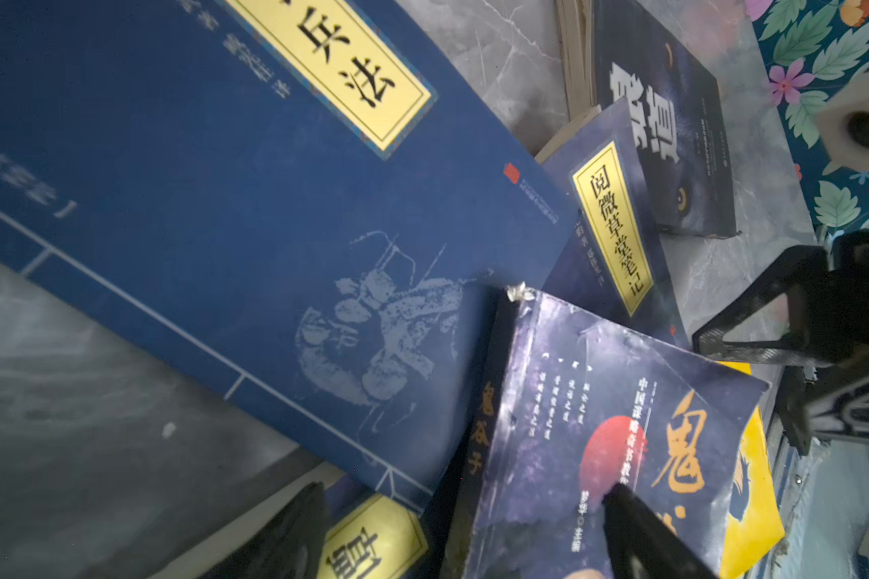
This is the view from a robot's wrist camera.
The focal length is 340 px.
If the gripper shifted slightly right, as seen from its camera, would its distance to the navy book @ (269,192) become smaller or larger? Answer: Larger
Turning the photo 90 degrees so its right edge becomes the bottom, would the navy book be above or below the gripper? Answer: Above
